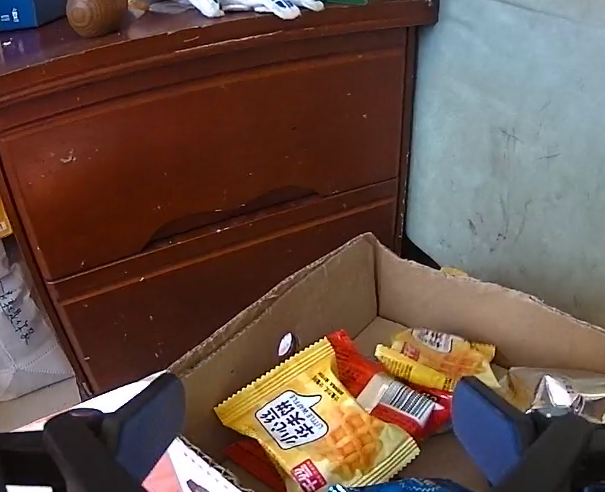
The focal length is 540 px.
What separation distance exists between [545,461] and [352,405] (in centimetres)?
17.3

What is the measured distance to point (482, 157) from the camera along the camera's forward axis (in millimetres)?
536

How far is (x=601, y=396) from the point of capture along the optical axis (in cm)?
23.5

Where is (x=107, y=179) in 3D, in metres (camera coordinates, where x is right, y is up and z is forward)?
(-0.185, 0.063, 0.485)

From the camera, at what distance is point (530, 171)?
478mm

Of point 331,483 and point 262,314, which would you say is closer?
point 331,483

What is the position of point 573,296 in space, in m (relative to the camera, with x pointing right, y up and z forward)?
(0.257, -0.048, 0.464)

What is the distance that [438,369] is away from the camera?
28.1cm

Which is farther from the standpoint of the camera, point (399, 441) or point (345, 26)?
point (345, 26)

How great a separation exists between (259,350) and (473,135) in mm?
366

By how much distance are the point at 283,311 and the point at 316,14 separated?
30.2cm

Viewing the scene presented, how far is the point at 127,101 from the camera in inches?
17.84

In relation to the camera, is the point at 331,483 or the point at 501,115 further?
the point at 501,115

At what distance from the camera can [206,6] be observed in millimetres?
439

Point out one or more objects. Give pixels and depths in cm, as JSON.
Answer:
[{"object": "cardboard box", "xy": [557, 335], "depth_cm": 29.8}, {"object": "yellow waffle packet", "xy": [319, 433], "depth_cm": 24.3}]

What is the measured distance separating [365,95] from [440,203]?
160 mm

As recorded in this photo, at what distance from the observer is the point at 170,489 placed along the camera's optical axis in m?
0.277

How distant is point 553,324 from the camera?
0.298 meters
